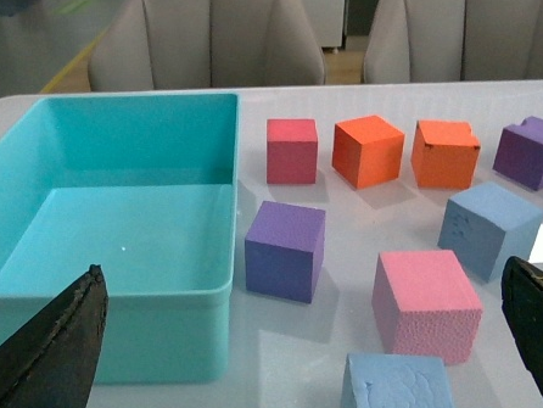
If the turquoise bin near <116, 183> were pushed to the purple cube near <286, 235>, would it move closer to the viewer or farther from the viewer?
closer
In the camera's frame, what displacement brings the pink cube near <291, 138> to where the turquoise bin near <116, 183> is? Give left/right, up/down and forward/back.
left: 21.1 centimetres, then down: 5.3 centimetres, then forward: 3.7 centimetres
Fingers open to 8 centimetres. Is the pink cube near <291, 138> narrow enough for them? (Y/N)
Y
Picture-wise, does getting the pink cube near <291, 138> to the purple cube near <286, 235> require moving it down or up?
down
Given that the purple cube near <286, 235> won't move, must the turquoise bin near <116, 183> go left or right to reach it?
right
